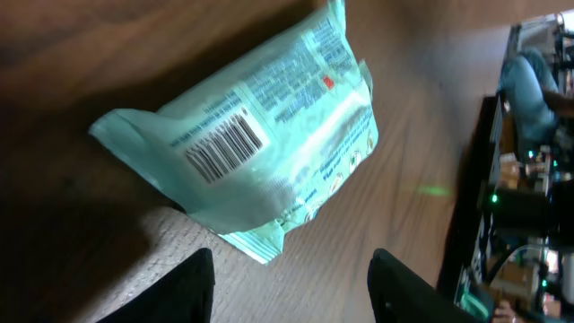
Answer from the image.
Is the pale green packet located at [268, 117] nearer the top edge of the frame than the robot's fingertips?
Yes
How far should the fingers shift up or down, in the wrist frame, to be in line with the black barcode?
3.6 centimeters up
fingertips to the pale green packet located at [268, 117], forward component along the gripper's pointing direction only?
2.7 centimeters
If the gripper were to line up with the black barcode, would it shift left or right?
Left
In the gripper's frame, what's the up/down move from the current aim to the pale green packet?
4.1 centimeters up
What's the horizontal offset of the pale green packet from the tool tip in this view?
0.6 centimeters to the left
